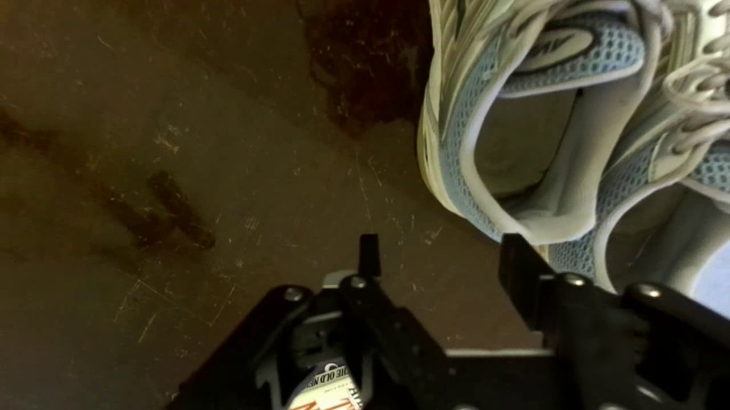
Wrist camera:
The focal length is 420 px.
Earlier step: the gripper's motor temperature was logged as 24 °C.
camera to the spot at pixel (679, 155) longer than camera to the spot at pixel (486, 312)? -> no
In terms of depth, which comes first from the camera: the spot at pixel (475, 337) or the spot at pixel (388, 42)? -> the spot at pixel (388, 42)
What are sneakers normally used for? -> They are worn on the feet for walking, running or sport.
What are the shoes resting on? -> A scratched, dark brown surface
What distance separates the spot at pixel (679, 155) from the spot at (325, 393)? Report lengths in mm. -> 267mm
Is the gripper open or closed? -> Open
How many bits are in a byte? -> Eight
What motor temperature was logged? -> 24 °C
